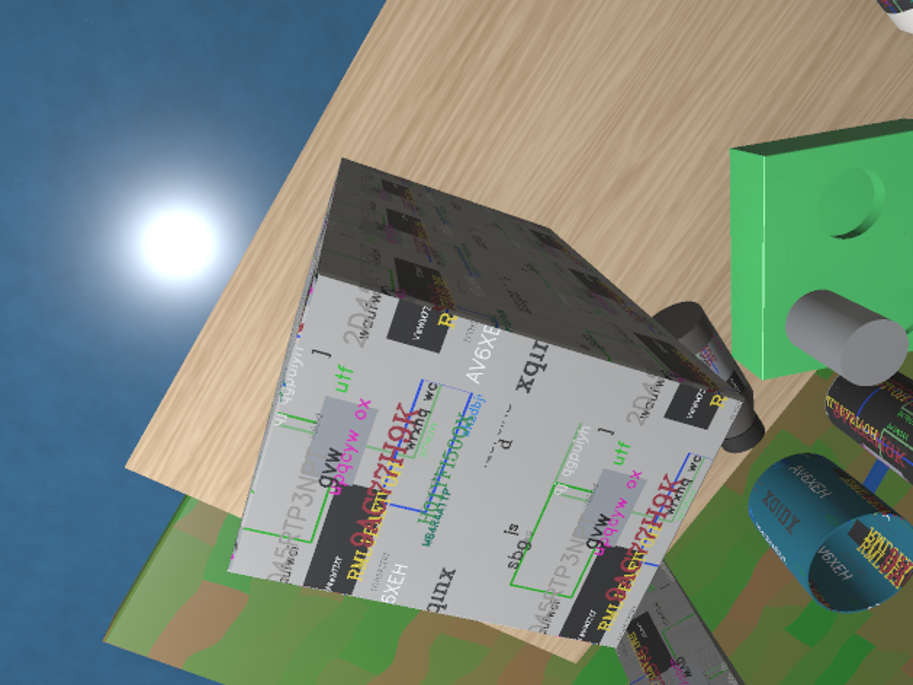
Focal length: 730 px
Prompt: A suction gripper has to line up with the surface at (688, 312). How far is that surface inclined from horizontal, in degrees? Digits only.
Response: 90

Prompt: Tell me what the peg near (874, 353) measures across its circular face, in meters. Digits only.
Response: 0.04

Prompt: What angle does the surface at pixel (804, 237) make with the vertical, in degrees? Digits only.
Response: 90

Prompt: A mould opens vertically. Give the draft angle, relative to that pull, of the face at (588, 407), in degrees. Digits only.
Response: 90

